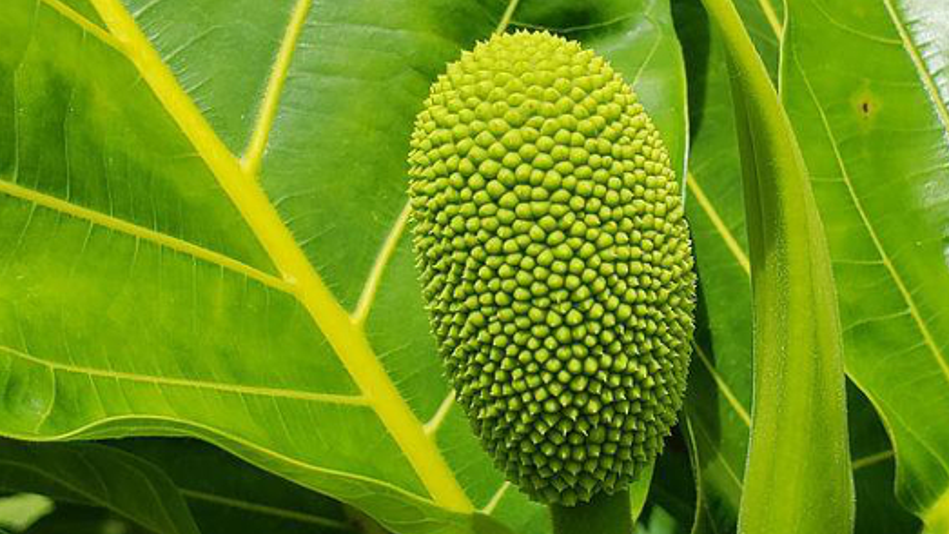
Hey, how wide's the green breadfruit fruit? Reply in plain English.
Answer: It's about 0.05 meters across.
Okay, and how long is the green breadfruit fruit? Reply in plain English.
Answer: 0.09 meters end to end.
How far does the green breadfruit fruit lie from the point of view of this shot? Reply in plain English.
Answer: Around 0.46 meters.
